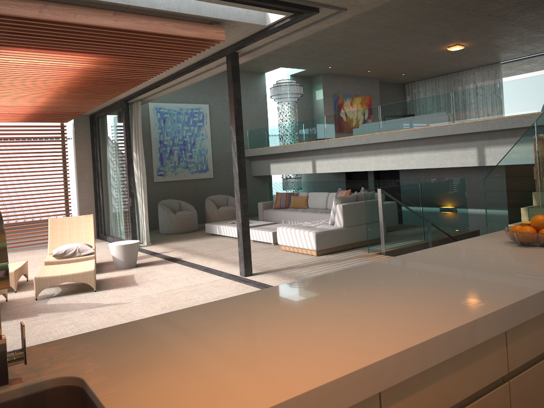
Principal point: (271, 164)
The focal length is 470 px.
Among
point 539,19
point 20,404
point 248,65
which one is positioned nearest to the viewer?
point 20,404

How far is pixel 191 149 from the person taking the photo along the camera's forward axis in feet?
41.8

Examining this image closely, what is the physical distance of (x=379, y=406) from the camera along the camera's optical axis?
3.90 feet

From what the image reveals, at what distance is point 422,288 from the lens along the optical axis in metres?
1.79

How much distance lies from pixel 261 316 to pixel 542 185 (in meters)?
5.73

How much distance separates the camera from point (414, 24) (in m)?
10.1

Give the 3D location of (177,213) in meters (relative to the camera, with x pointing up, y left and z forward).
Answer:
(-1.16, 2.23, 11.03)

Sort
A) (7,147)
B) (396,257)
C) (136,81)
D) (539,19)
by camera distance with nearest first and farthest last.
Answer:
1. (396,257)
2. (136,81)
3. (539,19)
4. (7,147)

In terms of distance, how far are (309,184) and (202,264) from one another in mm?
5837

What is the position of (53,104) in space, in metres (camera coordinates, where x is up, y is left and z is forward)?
(1.05, 3.86, 8.28)

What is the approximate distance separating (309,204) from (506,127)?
15.9 feet

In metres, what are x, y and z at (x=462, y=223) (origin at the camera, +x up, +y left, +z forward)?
(-1.09, -3.52, 8.66)

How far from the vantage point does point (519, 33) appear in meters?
11.5

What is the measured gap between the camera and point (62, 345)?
4.68 ft

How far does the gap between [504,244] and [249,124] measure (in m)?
11.6

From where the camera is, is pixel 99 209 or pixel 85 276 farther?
pixel 99 209

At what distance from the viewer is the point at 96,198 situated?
1126 cm

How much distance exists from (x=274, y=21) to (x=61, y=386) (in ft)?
14.4

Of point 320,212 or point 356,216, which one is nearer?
point 356,216

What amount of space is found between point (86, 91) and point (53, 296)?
10.3ft

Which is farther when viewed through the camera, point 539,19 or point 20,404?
point 539,19

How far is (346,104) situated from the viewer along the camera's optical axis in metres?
15.5

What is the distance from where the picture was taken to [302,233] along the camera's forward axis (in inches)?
290
